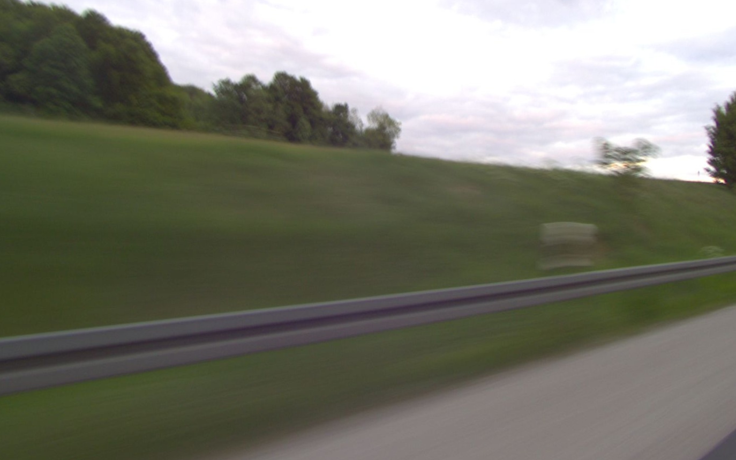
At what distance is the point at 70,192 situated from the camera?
22.7ft

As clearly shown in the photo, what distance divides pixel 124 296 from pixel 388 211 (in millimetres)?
5908

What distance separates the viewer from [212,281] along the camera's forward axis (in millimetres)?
7051

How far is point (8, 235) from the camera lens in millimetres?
6174

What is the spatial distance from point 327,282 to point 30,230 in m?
3.82

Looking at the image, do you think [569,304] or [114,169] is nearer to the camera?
[569,304]

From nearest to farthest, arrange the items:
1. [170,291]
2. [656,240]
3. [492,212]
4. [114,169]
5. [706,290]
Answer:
[170,291]
[114,169]
[706,290]
[492,212]
[656,240]

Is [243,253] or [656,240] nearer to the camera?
[243,253]

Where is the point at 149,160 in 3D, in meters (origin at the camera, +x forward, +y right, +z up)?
(8.62, -3.53, 1.09)

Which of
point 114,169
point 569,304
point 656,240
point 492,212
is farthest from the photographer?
point 656,240

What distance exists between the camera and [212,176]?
30.3 feet

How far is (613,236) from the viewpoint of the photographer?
1520cm

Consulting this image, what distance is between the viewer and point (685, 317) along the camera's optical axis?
8.05 m

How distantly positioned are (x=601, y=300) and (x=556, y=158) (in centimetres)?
1247

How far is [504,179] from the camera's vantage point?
1619 cm

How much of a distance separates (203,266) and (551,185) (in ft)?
45.3

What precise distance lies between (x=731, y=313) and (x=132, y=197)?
9380 mm

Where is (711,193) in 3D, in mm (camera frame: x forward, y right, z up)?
(31045, 20248, 2053)

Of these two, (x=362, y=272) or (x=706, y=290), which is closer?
(x=362, y=272)

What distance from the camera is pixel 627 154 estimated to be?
18479 mm

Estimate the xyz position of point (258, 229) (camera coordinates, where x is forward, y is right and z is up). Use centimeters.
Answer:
(809, -166, 1)

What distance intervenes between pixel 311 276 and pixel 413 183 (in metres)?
5.76

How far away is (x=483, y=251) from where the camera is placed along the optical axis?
1043 centimetres
